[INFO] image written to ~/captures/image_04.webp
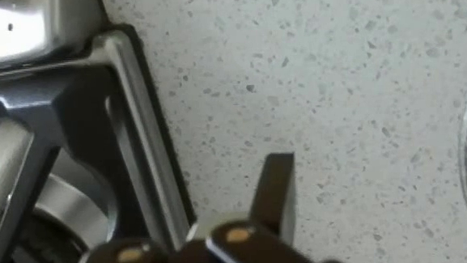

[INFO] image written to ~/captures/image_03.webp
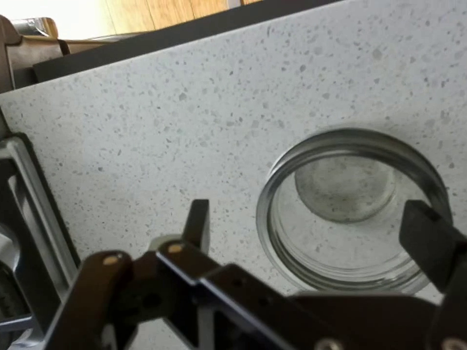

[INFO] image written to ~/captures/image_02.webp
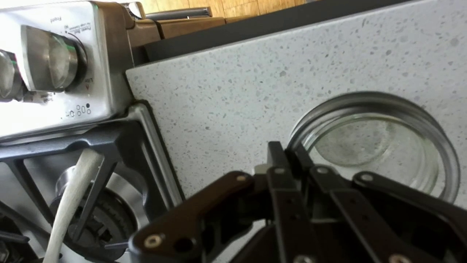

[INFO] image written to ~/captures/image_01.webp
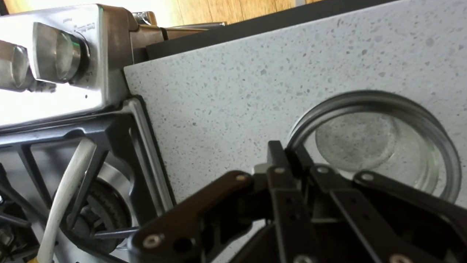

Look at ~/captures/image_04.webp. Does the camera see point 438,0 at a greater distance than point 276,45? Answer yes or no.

No.

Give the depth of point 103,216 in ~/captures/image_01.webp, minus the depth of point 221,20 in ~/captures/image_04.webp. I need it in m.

0.095 meters.

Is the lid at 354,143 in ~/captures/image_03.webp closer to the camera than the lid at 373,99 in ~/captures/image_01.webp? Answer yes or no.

No.

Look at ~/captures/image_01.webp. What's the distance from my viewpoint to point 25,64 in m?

0.288 meters.

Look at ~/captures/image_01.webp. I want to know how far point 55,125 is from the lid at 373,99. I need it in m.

0.325 meters.

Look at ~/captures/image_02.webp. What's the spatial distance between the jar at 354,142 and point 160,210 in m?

0.197 meters.

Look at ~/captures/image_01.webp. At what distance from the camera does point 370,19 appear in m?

0.195 meters.

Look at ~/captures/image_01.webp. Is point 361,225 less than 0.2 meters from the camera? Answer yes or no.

Yes.

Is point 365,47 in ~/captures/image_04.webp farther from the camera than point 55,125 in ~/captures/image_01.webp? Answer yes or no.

No.

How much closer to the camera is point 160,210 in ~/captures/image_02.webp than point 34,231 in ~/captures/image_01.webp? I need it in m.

0.135 meters.

